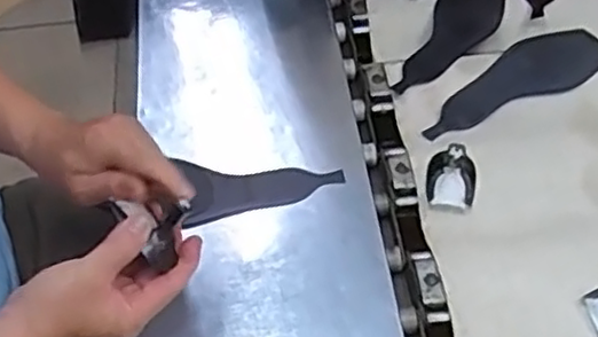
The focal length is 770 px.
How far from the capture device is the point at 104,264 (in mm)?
570

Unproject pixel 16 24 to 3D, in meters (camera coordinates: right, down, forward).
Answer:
(-0.823, -0.419, 2.227)

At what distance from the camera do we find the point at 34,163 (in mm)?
659

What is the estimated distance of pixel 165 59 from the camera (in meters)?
0.89

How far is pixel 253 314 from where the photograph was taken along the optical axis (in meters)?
0.68

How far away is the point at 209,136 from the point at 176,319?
21.7 cm

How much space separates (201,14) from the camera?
93.9 cm

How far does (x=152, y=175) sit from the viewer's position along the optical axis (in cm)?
60.3

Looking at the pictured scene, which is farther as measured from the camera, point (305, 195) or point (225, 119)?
point (225, 119)

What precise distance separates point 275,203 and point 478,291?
207 millimetres

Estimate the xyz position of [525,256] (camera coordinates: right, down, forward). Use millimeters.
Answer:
(214, 83, 739)

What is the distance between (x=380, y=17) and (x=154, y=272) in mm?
496

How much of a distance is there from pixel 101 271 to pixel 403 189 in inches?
13.57

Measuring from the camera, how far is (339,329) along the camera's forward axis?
0.66m

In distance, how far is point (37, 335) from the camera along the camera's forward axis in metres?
0.55

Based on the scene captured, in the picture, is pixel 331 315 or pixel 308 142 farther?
pixel 308 142

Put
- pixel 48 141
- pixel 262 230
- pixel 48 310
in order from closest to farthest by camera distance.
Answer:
pixel 48 310
pixel 48 141
pixel 262 230

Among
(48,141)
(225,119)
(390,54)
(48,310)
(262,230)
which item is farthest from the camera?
(390,54)

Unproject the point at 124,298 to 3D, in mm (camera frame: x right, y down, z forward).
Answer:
(-133, 99, 581)

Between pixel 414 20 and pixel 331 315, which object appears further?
pixel 414 20

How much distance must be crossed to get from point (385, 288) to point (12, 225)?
0.41m

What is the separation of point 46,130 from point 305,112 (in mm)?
285

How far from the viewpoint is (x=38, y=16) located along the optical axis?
7.132ft
